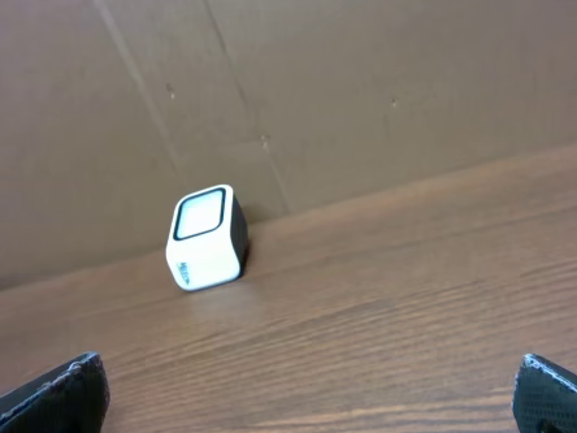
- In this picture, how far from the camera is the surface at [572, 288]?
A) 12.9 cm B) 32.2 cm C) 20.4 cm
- B
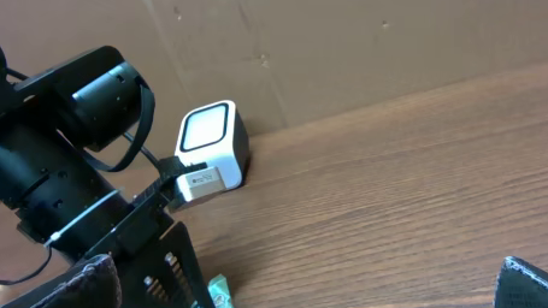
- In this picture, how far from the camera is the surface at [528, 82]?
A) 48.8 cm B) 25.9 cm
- A
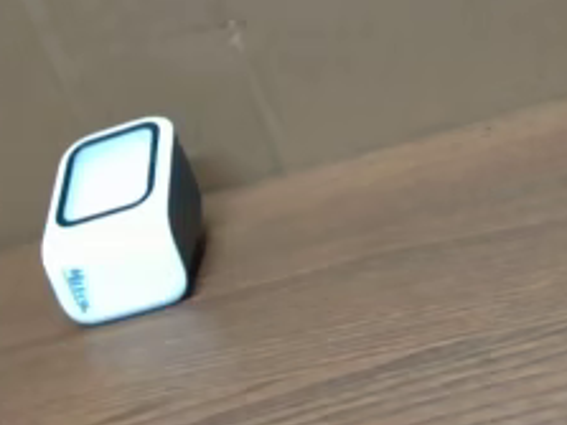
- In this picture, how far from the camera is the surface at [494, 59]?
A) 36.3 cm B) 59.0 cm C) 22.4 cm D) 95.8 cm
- B
